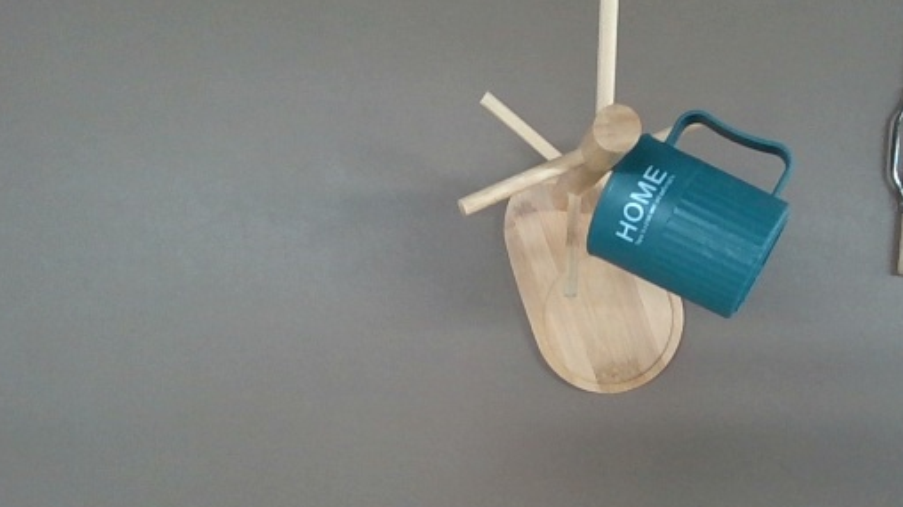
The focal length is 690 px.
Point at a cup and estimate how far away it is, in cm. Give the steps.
Location: (688, 226)
Edge pixels: (616, 165), (775, 241)
Size in pixels = √((775 - 616)² + (241 - 165)²) = 176 px
Physical size ≈ 9.6 cm
Distance = focal length · physical size / size in pixels = 690 · 9.6 / 176 = 37.6 cm
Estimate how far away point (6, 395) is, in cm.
61.1
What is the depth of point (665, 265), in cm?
39.2
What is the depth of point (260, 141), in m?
0.61
